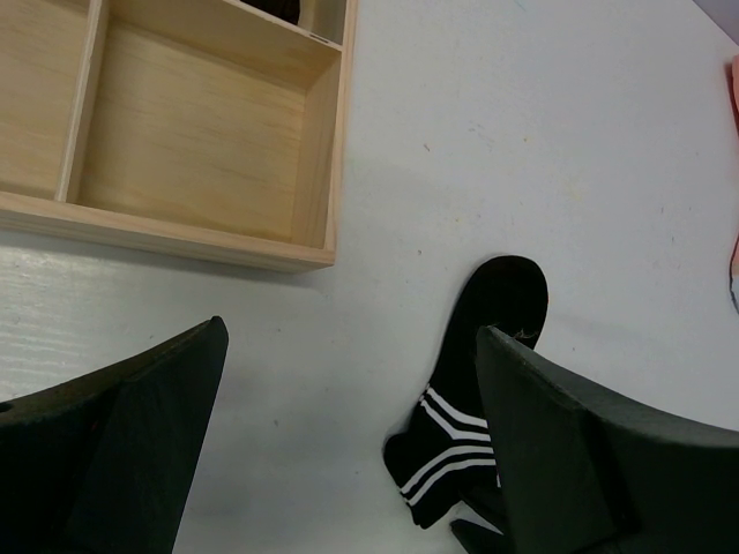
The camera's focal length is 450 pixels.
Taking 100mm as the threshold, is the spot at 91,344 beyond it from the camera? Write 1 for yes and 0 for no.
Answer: 1
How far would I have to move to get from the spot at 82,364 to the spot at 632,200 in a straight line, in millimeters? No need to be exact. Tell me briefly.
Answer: Somewhere around 481mm.
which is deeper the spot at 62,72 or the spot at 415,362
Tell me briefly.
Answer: Farther: the spot at 415,362
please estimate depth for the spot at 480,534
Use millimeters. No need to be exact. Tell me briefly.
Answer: 289mm from the camera.
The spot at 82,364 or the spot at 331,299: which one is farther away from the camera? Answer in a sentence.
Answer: The spot at 331,299, it's more distant.
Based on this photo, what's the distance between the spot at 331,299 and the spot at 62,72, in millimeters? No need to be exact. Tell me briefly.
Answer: Somewhere around 174mm.
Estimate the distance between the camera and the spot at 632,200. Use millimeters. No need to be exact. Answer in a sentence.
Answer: The depth is 450mm.
